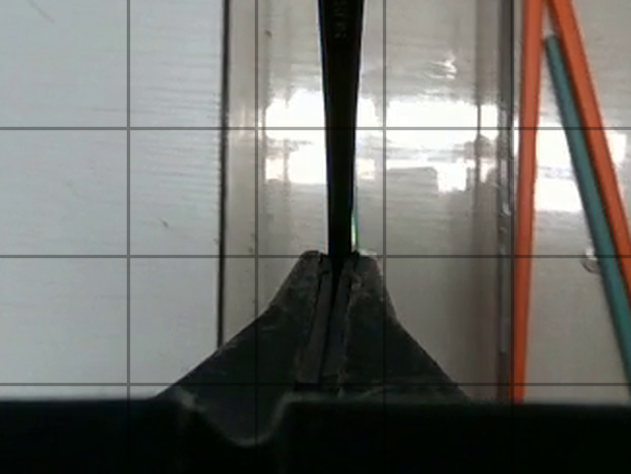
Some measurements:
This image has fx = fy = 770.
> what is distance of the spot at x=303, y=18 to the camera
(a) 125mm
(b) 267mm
b
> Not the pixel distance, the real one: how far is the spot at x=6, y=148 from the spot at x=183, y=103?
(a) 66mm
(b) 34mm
a
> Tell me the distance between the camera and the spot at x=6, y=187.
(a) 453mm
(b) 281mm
b
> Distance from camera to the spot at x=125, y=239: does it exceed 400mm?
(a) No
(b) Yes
a
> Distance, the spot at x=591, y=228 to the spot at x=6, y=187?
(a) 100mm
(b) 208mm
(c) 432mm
b
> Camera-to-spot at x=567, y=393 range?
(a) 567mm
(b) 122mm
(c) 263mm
c
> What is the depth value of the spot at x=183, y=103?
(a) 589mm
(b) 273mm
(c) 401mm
b
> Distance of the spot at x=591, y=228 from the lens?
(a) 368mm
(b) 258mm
b
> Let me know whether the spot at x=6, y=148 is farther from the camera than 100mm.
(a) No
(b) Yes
b
